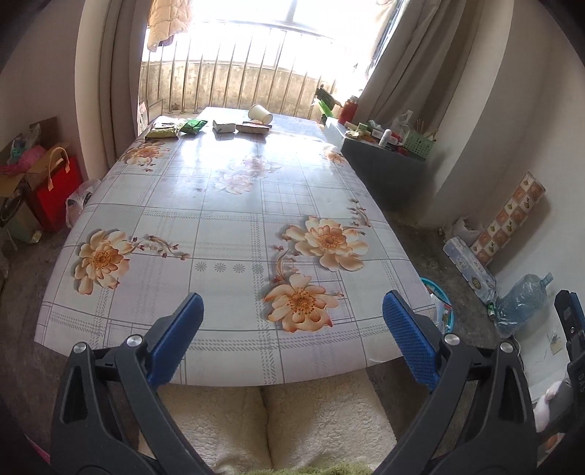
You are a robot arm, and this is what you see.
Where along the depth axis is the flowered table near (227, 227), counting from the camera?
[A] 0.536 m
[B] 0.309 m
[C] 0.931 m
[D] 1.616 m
B
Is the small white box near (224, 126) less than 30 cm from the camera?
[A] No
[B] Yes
A
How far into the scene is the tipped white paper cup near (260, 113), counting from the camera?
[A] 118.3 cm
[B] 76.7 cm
B
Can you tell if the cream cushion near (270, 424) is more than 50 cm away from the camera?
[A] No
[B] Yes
A
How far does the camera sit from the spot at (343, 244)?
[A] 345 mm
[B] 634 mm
A
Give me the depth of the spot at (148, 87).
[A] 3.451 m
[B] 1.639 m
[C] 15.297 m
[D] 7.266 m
B
